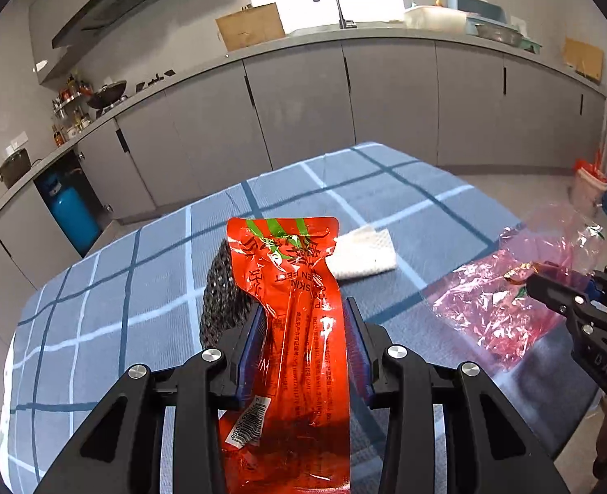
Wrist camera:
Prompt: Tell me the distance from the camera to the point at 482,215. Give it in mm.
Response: 263 millimetres

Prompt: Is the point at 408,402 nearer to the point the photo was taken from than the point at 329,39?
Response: yes

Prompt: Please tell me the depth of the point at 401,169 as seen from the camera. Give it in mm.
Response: 371 millimetres

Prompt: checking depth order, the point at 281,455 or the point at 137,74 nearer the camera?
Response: the point at 281,455

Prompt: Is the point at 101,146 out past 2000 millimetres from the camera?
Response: no

